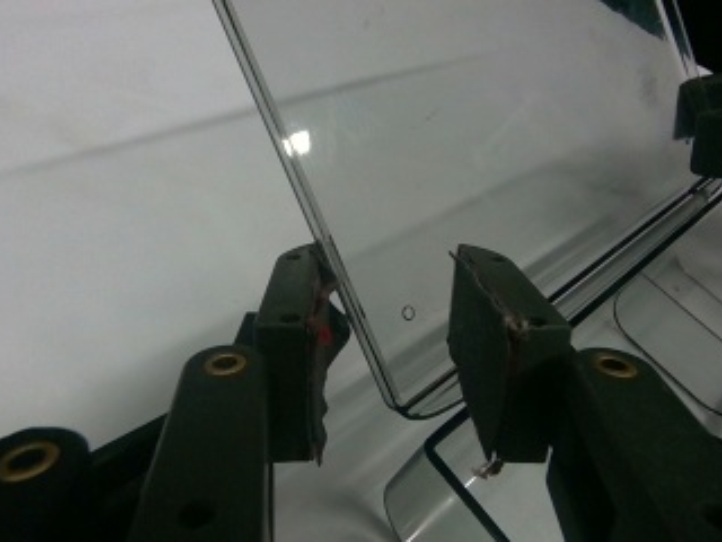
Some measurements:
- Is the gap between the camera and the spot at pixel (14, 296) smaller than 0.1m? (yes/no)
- No.
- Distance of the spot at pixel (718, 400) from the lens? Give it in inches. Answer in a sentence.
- Seen from the camera, the spot at pixel (718, 400) lies at a depth of 7.0in.
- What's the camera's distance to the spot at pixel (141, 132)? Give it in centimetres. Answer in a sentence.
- From the lens, the spot at pixel (141, 132) is about 19.6cm away.
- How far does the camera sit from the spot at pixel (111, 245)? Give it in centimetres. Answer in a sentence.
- The spot at pixel (111, 245) has a depth from the camera of 16.0cm.
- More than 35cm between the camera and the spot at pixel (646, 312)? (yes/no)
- No.
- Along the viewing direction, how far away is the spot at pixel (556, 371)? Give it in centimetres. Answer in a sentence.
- From the lens, the spot at pixel (556, 371) is about 7.5cm away.
